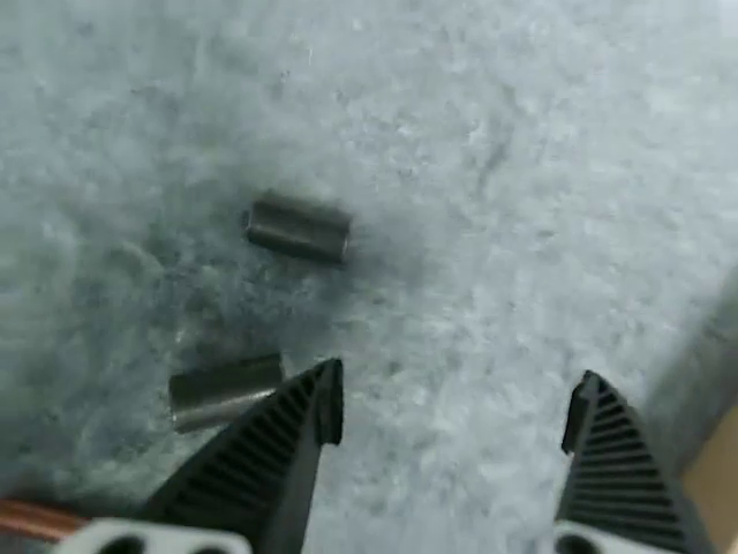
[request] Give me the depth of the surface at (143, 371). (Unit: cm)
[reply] 16.7 cm
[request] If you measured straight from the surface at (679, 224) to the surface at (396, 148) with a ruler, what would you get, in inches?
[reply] 5.0 in
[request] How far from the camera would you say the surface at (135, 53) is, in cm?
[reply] 20.1 cm
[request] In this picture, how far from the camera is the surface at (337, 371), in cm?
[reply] 12.0 cm
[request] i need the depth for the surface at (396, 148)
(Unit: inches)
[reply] 8.3 in
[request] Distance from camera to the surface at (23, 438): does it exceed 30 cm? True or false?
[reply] False
